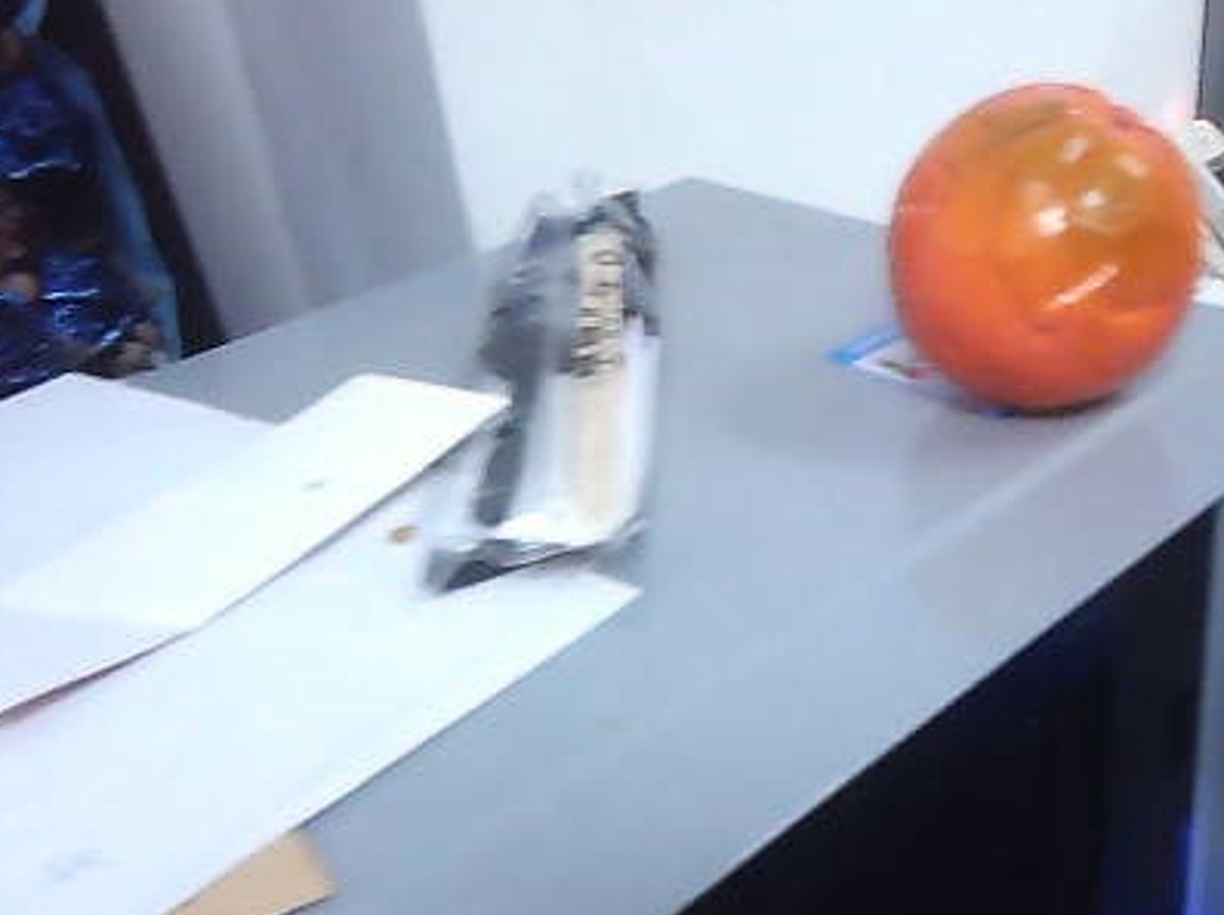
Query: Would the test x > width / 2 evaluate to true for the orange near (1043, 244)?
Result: Yes.
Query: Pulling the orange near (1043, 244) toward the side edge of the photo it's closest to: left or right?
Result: Right.
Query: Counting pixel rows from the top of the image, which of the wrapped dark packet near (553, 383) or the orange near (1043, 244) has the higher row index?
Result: The wrapped dark packet.
